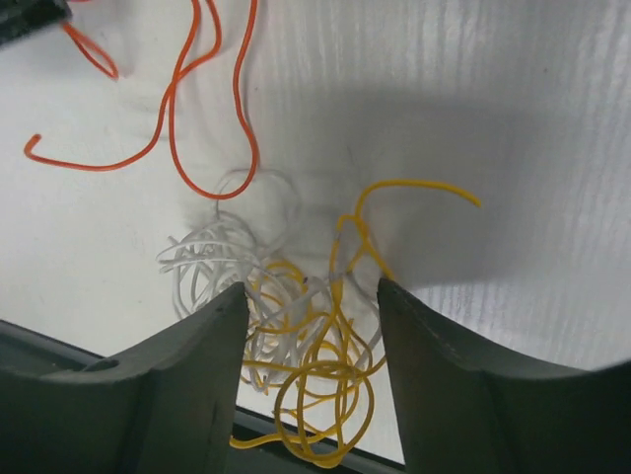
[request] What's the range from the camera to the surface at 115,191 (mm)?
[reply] Looks like 188 mm.
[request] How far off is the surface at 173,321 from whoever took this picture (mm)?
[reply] It's about 225 mm away.
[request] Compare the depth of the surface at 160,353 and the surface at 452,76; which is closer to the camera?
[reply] Pretty sure it's the surface at 160,353.
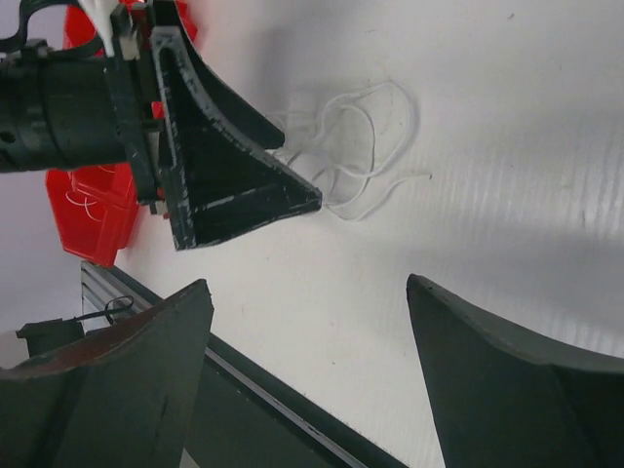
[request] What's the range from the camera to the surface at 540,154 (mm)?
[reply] Looks like 174 mm.
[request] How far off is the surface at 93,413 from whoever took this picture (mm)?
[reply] It's about 68 mm away.
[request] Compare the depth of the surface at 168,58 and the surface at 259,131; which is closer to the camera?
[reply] Pretty sure it's the surface at 168,58.
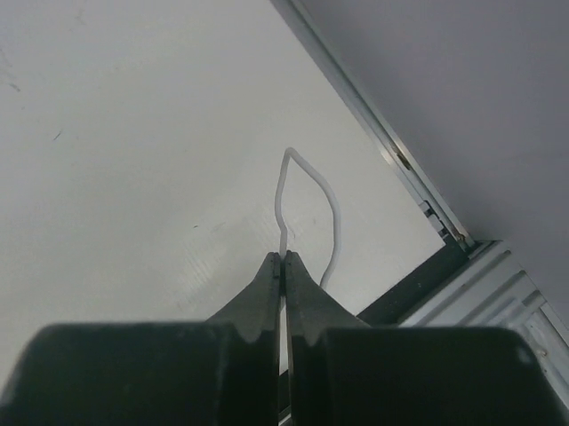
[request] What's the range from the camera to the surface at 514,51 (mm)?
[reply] Looks like 258 mm.
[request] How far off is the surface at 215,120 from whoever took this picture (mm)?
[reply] It's about 380 mm away.
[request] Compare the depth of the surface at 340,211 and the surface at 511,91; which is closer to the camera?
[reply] Pretty sure it's the surface at 511,91.
